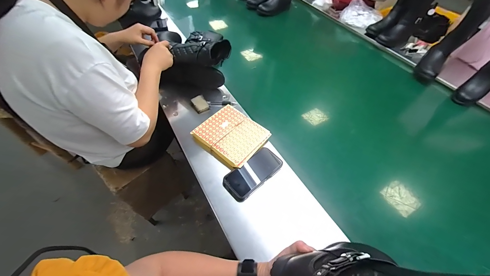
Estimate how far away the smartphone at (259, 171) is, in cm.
56.4
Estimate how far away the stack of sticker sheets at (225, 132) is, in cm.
62.4
